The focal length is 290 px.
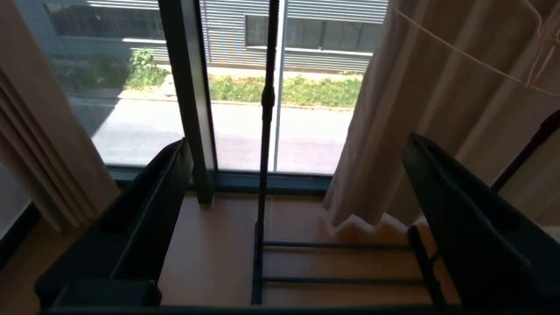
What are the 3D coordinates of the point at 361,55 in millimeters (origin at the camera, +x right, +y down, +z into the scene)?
(328, -391, 1083)

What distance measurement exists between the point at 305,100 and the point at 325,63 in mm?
183

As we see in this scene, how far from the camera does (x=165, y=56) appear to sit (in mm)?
1128

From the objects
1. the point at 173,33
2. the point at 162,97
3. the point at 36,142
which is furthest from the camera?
the point at 162,97

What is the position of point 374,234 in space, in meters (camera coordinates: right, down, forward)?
(0.486, 0.377, 1.394)

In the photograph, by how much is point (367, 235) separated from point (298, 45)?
93.4cm

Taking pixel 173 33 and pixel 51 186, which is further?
pixel 51 186

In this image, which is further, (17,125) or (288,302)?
(288,302)

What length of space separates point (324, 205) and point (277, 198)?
0.242 metres

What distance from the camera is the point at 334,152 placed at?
4.710 feet

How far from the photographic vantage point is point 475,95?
2.978ft

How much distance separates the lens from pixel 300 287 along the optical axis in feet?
3.914

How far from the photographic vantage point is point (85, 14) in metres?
1.006

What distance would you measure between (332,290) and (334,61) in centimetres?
93.2

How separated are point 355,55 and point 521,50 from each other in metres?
0.491

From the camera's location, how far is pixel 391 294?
3.929 ft

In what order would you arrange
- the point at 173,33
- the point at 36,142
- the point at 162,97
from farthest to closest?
the point at 162,97 > the point at 36,142 > the point at 173,33

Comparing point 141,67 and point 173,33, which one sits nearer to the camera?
point 173,33

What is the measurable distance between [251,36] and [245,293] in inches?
39.52

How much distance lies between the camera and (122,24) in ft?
3.388

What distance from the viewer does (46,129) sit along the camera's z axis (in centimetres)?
97.3

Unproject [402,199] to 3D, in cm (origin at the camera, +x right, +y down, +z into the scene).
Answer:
(59.6, 19.6, 133.2)

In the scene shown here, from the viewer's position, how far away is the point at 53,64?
1132 millimetres
